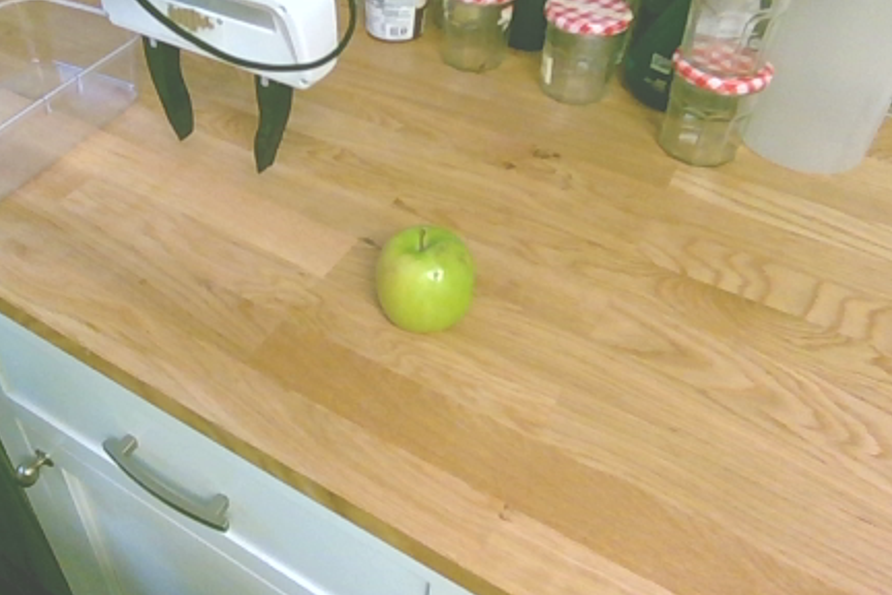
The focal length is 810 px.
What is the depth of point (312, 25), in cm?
54.1
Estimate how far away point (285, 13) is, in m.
0.529
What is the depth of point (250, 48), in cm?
57.3
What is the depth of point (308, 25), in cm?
53.7
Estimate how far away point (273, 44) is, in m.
0.559
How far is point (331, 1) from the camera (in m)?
0.554
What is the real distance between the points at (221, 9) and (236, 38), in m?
0.022
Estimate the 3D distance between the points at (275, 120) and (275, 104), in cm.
1.8
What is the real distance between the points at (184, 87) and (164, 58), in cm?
3.4
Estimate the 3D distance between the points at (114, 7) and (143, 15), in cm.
3.0
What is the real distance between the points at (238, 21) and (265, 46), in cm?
2.6
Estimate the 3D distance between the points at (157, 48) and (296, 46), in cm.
15.0
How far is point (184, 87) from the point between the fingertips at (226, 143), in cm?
5.7
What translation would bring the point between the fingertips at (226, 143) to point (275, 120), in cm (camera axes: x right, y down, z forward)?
4.6, -1.4, -5.2
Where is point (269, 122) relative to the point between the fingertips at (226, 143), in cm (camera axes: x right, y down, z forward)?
4.2, -1.2, -5.9
